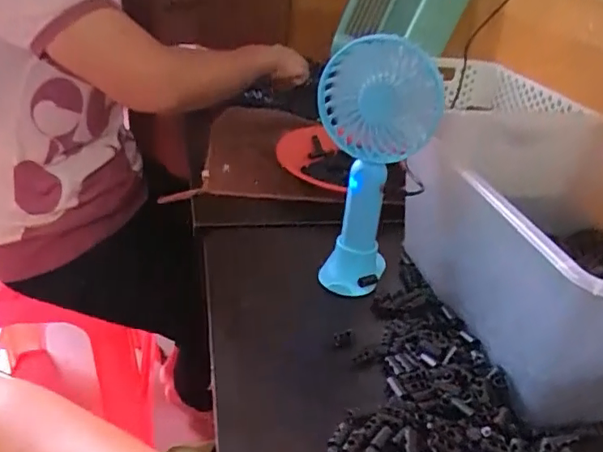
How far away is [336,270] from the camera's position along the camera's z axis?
1.664 feet

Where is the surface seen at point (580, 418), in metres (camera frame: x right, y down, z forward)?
(0.193, 0.133, 0.376)

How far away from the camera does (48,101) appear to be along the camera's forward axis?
739 mm

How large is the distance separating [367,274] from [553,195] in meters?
0.332

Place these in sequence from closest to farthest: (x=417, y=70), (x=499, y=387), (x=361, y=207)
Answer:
1. (x=499, y=387)
2. (x=417, y=70)
3. (x=361, y=207)

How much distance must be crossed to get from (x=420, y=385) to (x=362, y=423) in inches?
2.30

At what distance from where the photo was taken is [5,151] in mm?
719

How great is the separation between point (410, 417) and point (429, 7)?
840mm

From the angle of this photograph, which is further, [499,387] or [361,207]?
[361,207]

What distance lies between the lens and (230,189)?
25.69 inches

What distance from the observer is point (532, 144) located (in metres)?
0.634

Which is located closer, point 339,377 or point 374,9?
point 339,377

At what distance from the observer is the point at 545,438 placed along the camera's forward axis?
0.360 meters

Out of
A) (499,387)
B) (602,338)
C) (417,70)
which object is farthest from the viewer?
(417,70)

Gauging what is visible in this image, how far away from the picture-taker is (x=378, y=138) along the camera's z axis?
0.486 m

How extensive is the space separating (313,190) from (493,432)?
36.0 centimetres

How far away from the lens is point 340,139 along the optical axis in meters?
0.489

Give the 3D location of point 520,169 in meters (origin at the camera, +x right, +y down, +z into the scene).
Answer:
(0.266, -0.068, 0.658)

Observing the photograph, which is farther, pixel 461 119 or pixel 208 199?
pixel 208 199

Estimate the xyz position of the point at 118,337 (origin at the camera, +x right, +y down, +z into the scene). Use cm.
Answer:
(-35.0, 21.3, 103.8)

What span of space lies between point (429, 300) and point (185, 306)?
39.6cm

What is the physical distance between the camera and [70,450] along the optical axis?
0.258m

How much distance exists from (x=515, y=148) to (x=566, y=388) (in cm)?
34.5
